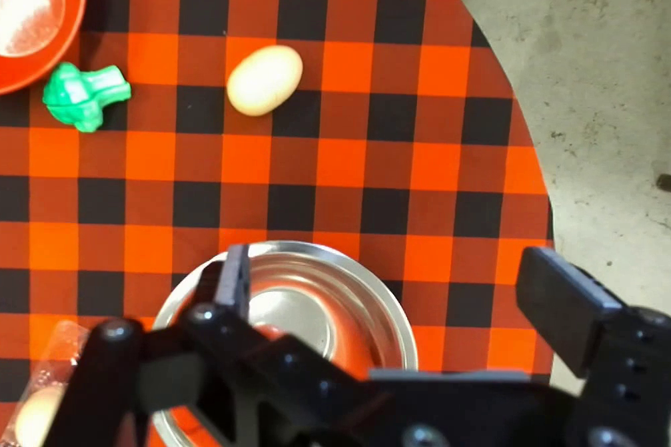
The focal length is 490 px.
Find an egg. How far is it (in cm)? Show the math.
Position in the image: (264, 79)
Opposite edges: (235, 108), (294, 50)
Apparent size = sqrt((294 - 235)^2 + (108 - 50)^2) = 83 px
True size: about 6.4 cm
Distance from the camera = focal length * true size / apparent size = 490 * 6.4 / 83 = 37.8 cm
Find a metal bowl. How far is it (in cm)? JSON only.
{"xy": [320, 298], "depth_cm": 42.7}
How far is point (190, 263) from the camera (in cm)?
42.4
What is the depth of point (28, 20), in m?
0.402
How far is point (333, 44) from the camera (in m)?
0.411
